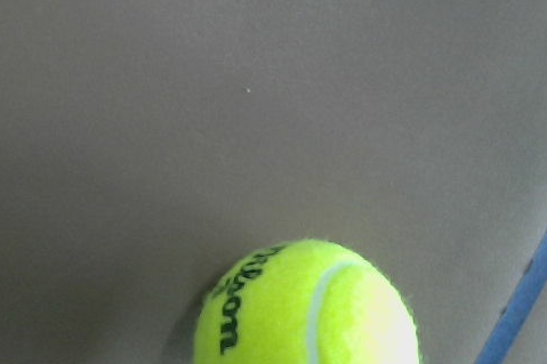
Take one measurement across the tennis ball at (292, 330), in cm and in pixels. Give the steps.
Real size ≈ 6.8 cm
Edges: (196, 330), (415, 330)
Size in the image = 415 - 196 = 219 px
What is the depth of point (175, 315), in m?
0.205
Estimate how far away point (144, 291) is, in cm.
20.3
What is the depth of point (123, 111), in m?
0.200
